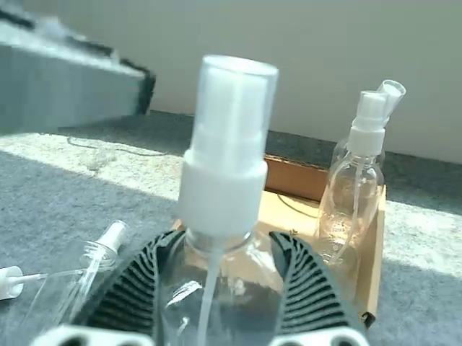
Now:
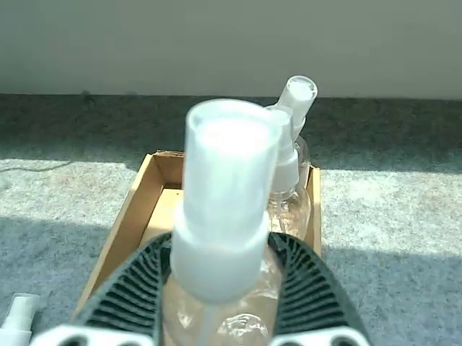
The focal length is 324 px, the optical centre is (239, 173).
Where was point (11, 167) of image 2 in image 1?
[119, 148]
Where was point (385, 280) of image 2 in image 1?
[437, 291]
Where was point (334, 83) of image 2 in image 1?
[399, 139]
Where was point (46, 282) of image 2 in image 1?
[133, 226]
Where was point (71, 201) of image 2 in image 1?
[162, 179]
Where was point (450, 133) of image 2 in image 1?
out of view
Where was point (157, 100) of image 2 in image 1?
hidden
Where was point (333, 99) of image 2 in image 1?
[396, 153]
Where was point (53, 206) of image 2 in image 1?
[147, 179]
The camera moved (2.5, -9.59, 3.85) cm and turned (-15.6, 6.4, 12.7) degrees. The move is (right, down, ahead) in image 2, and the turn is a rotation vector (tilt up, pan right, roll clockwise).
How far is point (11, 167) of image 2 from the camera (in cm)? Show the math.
Match in image 1: (119, 148)
Lens distortion: small
Without the rotation = (119, 148) rotated by (15.6, -6.4, -12.7) degrees = (55, 87)
Parallax in y = 87 − 167 = -80 px
Pixels from centre = 87 − 173 = -86 px
Depth = (focal length × move down − pixels from centre × move ahead) / parallax = (324 × (-9.59) − (-86) × 3.85) / (-80) = (-3107.16 − (-331.1)) / (-80) = -2776.06 / (-80) = 34.7 cm
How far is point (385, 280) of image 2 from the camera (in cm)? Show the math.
Match in image 1: (437, 291)
Lens distortion: small
Without the rotation = (437, 291) rotated by (15.6, -6.4, -12.7) degrees = (393, 157)
Parallax in y = 157 − 280 = -123 px
Pixels from centre = 157 − 173 = -16 px
Depth = (focal length × move down − pixels from centre × move ahead) / parallax = (324 × (-9.59) − (-16) × 3.85) / (-123) = (-3107.16 − (-61.6)) / (-123) = -3045.56 / (-123) = 24.8 cm
